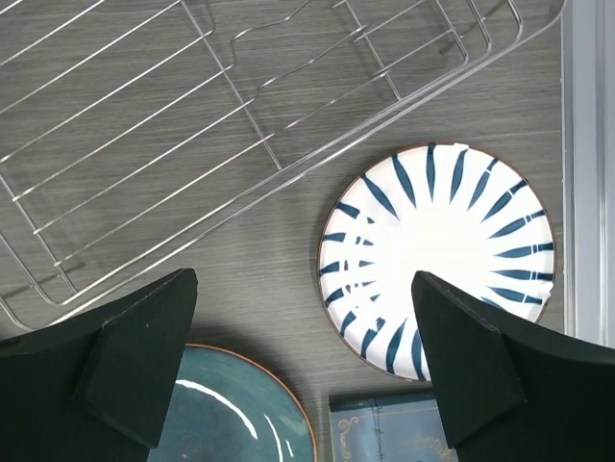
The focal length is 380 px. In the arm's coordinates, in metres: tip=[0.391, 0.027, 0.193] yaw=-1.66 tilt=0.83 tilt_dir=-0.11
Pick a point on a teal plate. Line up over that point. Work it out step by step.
Teal plate: pixel (233, 413)
Where the gripper would land: (302, 241)
Error right in the image ≈ -0.061 m
Error up in the image ≈ -0.156 m
Image right, in the arm's axes = (cos(yaw), sin(yaw)) = (cos(-1.66), sin(-1.66)) = (-0.089, -0.996)
Image up, in the arm's axes = (-sin(yaw), cos(yaw)) = (0.996, -0.089)
Move = error right * image right + error up * image up = -0.061 * (-0.089, -0.996) + (-0.156) * (0.996, -0.089) = (-0.150, 0.075) m
Target = tip + move = (0.391, 0.027) + (-0.150, 0.075) = (0.241, 0.102) m
Length of the move = sqrt((-0.150)^2 + 0.075^2) = 0.168 m
Lined up before the move (within 0.02 m)? 0.168 >= 0.02, so no
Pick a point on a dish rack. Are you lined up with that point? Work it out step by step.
Dish rack: pixel (90, 100)
Where the gripper would land: (302, 241)
Error right in the image ≈ -0.177 m
Error up in the image ≈ 0.117 m
Image right, in the arm's axes = (cos(yaw), sin(yaw)) = (cos(-1.66), sin(-1.66)) = (-0.089, -0.996)
Image up, in the arm's axes = (-sin(yaw), cos(yaw)) = (0.996, -0.089)
Move = error right * image right + error up * image up = -0.177 * (-0.089, -0.996) + 0.117 * (0.996, -0.089) = (0.132, 0.166) m
Target = tip + move = (0.391, 0.027) + (0.132, 0.166) = (0.523, 0.193) m
Length of the move = sqrt(0.132^2 + 0.166^2) = 0.212 m
Lined up (within 0.02 m)? 0.212 >= 0.02, so no
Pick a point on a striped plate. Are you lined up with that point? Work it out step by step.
Striped plate: pixel (447, 211)
Where the gripper would land: (302, 241)
Error right in the image ≈ 0.123 m
Error up in the image ≈ 0.027 m
Image right, in the arm's axes = (cos(yaw), sin(yaw)) = (cos(-1.66), sin(-1.66)) = (-0.089, -0.996)
Image up, in the arm's axes = (-sin(yaw), cos(yaw)) = (0.996, -0.089)
Move = error right * image right + error up * image up = 0.123 * (-0.089, -0.996) + 0.027 * (0.996, -0.089) = (0.016, -0.125) m
Target = tip + move = (0.391, 0.027) + (0.016, -0.125) = (0.407, -0.098) m
Length of the move = sqrt(0.016^2 + (-0.125)^2) = 0.126 m
Lined up (within 0.02 m)? 0.126 >= 0.02, so no
